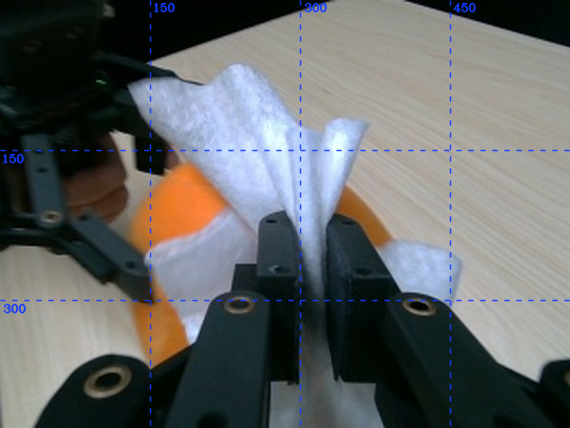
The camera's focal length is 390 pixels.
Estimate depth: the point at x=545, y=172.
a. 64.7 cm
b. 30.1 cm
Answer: b. 30.1 cm
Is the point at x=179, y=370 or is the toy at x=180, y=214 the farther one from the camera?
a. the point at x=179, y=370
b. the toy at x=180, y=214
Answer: b. the toy at x=180, y=214
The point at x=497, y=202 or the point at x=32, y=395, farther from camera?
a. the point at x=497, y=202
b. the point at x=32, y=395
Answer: a. the point at x=497, y=202
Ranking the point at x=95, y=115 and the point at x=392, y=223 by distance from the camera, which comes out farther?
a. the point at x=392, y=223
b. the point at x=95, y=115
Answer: a. the point at x=392, y=223
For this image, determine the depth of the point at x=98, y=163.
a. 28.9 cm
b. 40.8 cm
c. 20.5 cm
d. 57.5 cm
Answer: c. 20.5 cm
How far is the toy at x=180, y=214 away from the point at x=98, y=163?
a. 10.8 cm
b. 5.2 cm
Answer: a. 10.8 cm
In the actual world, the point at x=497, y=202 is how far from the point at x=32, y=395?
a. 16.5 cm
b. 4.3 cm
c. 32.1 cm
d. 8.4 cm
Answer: c. 32.1 cm
